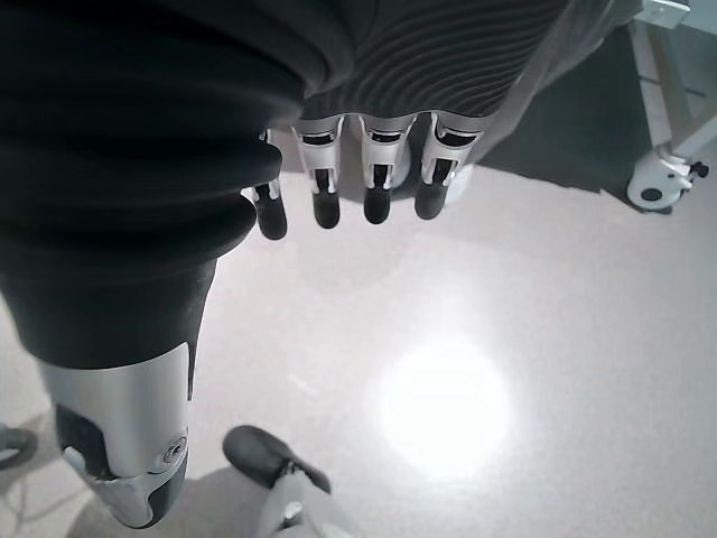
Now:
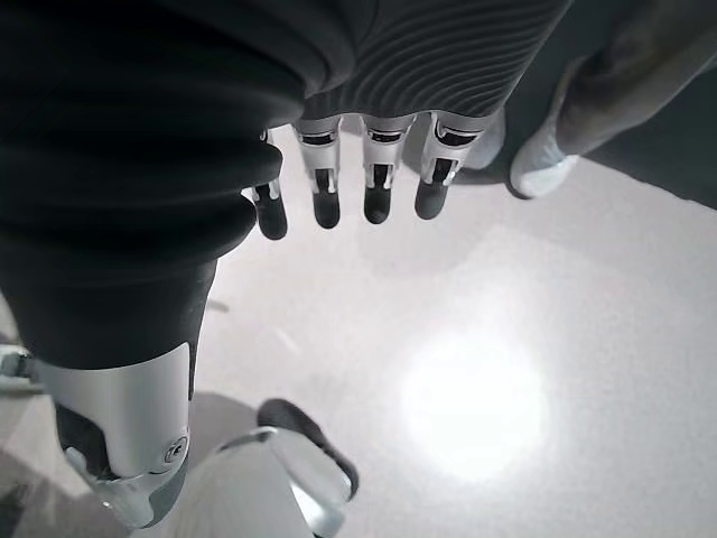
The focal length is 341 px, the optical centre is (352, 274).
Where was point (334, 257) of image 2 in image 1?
[278, 283]
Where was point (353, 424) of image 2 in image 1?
[318, 435]
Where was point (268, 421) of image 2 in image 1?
[235, 450]
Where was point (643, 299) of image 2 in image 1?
[549, 275]
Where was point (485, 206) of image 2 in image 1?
[405, 218]
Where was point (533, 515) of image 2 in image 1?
[493, 482]
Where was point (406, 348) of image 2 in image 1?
[356, 354]
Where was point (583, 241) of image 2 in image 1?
[491, 235]
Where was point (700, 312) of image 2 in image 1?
[598, 278]
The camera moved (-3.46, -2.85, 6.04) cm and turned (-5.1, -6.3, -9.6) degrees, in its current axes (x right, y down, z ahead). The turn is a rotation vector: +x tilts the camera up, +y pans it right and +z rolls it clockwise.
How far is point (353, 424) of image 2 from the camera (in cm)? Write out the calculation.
In image 1: (318, 435)
Lens distortion: small
Without the rotation = (318, 435) rotated by (5.1, 6.3, 9.6) degrees = (333, 394)
Shift in y = 394 − 424 = -30 px
Pixels from centre = 394 − 274 = 120 px
Depth = (focal length × move down − pixels from centre × move ahead) ÷ shift = (341 × (-2.85) − 120 × 6.04) ÷ (-30) = (-971.85 − 724.8) ÷ (-30) = -1696.65 ÷ (-30) = 56.6 cm
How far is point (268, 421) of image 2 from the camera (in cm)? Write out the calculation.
In image 1: (235, 450)
Lens distortion: small
Without the rotation = (235, 450) rotated by (5.1, 6.3, 9.6) degrees = (256, 391)
Shift in y = 391 − 421 = -30 px
Pixels from centre = 391 − 274 = 117 px
Depth = (focal length × move down − pixels from centre × move ahead) ÷ shift = (341 × (-2.85) − 117 × 6.04) ÷ (-30) = (-971.85 − 706.68) ÷ (-30) = -1678.53 ÷ (-30) = 56.0 cm
